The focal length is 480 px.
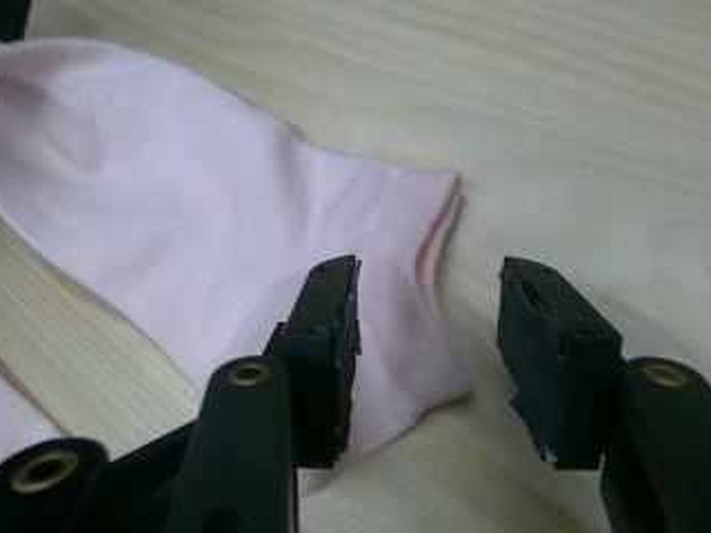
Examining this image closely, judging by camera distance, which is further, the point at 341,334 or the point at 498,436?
the point at 498,436

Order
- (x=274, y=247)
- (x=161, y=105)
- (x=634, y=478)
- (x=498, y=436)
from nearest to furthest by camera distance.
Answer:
(x=634, y=478) → (x=498, y=436) → (x=274, y=247) → (x=161, y=105)

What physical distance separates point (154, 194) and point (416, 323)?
102mm

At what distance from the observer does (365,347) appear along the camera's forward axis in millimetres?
112

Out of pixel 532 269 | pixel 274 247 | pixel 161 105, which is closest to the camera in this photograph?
pixel 532 269

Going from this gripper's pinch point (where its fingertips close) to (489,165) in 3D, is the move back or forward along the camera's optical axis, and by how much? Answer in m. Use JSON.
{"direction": "forward", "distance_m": 0.026}

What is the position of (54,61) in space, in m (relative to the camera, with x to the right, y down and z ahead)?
(-0.104, -0.071, 0.174)

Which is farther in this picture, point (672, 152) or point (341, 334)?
point (672, 152)

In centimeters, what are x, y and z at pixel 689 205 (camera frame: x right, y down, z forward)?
(8.6, -1.6, 11.7)

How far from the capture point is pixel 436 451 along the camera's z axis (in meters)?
0.12

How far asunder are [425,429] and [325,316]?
5.8 centimetres

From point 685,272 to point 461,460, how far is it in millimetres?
72

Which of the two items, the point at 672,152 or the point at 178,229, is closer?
the point at 672,152

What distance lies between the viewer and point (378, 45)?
0.542 ft

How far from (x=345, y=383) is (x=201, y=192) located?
0.10m

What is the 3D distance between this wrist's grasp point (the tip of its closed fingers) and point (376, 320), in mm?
13

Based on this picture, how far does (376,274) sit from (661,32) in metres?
0.11

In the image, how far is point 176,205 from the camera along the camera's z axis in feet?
0.51

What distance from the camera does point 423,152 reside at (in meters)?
0.15

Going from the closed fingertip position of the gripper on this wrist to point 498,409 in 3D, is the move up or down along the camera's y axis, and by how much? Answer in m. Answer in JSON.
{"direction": "down", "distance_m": 0.028}

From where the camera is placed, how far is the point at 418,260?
124 millimetres

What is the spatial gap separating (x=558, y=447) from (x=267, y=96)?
0.15 metres

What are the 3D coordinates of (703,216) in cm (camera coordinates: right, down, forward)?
(8.8, -1.3, 11.6)

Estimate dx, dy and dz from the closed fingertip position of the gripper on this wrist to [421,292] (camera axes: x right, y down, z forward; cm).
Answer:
(0.0, 0.0, 0.7)

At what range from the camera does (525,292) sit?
81mm

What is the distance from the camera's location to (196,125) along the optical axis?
16.5cm

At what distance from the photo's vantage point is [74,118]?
0.584ft
